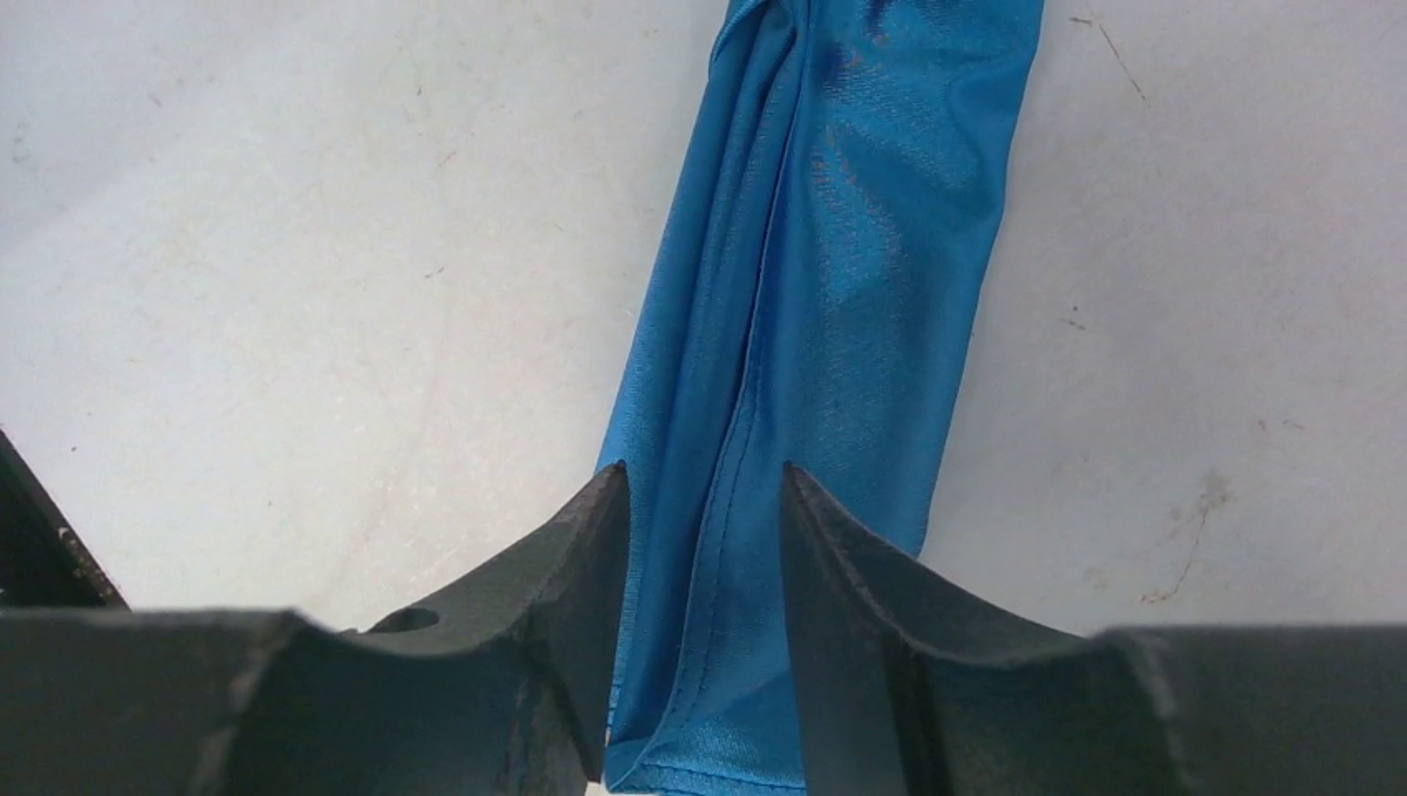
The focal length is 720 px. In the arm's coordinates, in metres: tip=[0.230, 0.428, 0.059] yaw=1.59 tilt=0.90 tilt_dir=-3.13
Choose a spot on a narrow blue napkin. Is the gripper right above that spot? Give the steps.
Narrow blue napkin: at (798, 352)
Spot straight below the gripper: (701, 467)
Error right in the image ≈ 0.024 m
Error up in the image ≈ 0.029 m
Image right, in the arm's axes = (cos(yaw), sin(yaw)) = (cos(1.59), sin(1.59)) = (-0.019, 1.000)
Image up, in the arm's axes = (-sin(yaw), cos(yaw)) = (-1.000, -0.019)
Move = error right * image right + error up * image up = 0.024 * (-0.019, 1.000) + 0.029 * (-1.000, -0.019) = (-0.029, 0.023) m
Target = tip + move = (0.230, 0.428) + (-0.029, 0.023) = (0.201, 0.451) m
Distance to move = sqrt((-0.029)^2 + 0.023^2) = 0.037 m
Lined up (within 0.02 m)? 0.037 >= 0.02, so no
